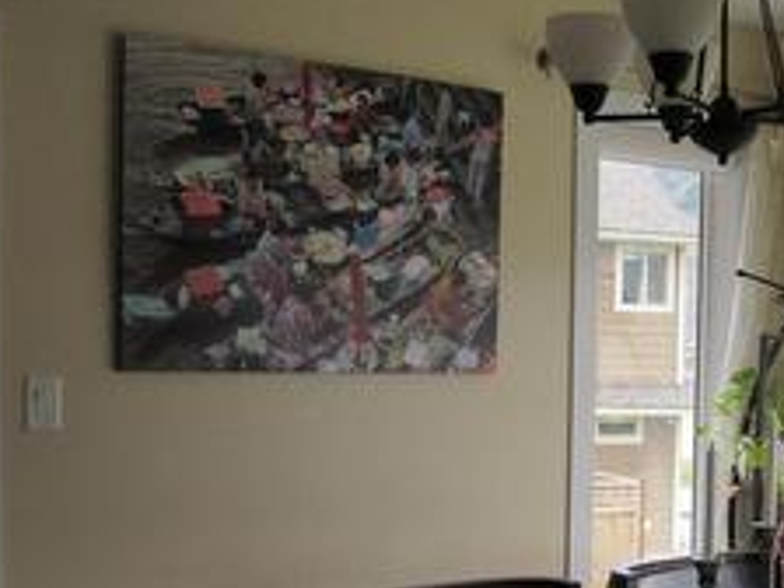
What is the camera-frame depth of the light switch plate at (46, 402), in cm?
264.3
